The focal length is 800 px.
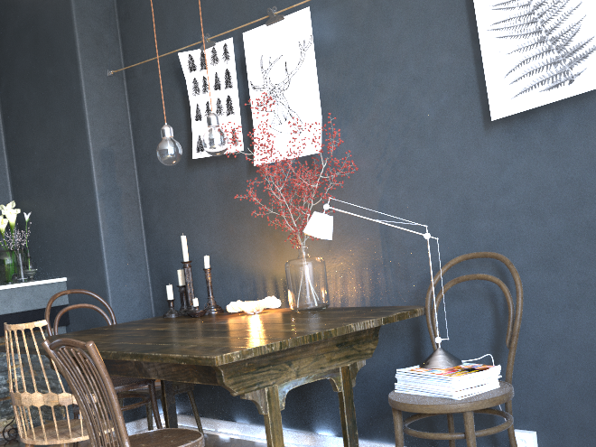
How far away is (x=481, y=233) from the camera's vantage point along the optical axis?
10.4 feet

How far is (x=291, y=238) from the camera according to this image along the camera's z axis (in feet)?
12.9

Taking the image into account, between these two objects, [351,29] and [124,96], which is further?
[124,96]

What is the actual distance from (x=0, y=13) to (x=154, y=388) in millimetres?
2895

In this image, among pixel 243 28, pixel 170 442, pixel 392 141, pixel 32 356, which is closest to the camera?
pixel 170 442

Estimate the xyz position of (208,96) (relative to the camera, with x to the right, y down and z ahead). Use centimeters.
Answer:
(-47, -65, 417)

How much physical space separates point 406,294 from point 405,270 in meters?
0.11

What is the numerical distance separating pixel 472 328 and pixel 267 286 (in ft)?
3.99

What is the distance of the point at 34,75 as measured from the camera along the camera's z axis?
16.6 feet

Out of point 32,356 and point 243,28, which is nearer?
point 243,28

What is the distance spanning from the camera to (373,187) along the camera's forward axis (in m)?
3.56

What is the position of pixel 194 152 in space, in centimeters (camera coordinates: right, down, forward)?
(-55, -38, 425)

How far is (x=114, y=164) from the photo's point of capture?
4.75m

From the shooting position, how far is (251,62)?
392cm

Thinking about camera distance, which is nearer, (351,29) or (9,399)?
(351,29)

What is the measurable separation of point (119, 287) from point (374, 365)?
1.79 m

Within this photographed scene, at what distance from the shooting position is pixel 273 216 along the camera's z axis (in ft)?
13.2

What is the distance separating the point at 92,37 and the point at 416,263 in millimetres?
2501

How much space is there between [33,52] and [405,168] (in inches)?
110

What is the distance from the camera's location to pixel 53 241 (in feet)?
16.6

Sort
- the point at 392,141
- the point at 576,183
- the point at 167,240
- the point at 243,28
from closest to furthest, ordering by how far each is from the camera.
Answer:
1. the point at 576,183
2. the point at 392,141
3. the point at 243,28
4. the point at 167,240

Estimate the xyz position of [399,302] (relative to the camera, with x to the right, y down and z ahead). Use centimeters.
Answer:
(44, 35, 349)

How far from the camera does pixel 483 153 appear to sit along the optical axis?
124 inches
